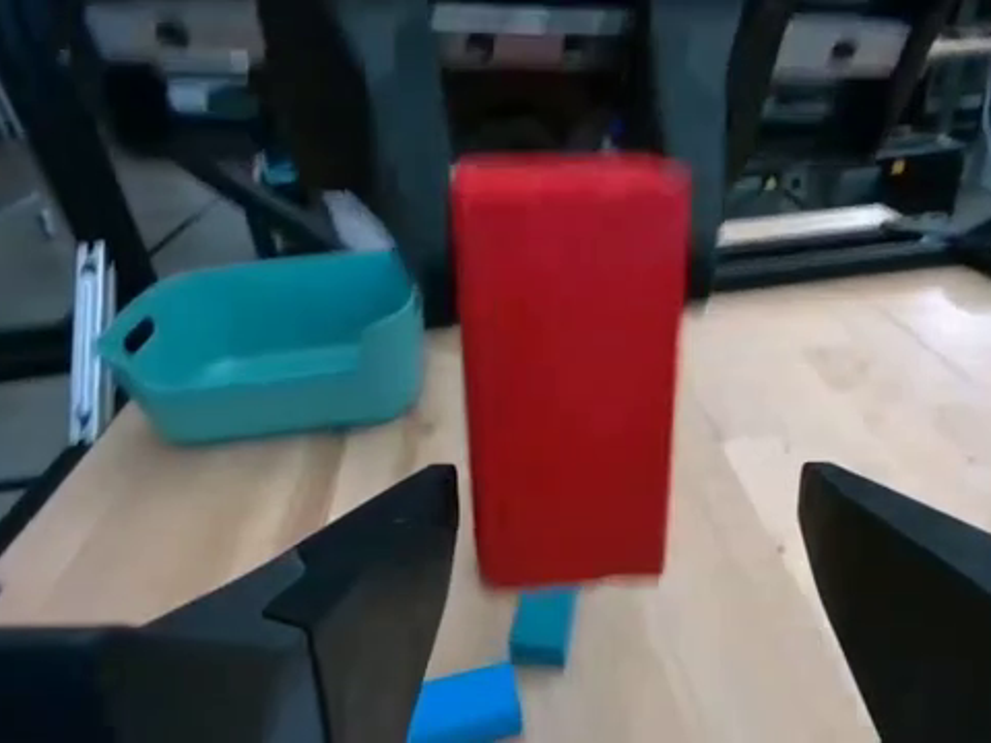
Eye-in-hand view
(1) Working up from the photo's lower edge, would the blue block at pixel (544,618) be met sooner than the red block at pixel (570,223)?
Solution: yes
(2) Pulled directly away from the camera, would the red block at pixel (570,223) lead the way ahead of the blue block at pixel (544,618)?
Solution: no
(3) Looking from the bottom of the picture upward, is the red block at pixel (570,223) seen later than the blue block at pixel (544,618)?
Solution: yes
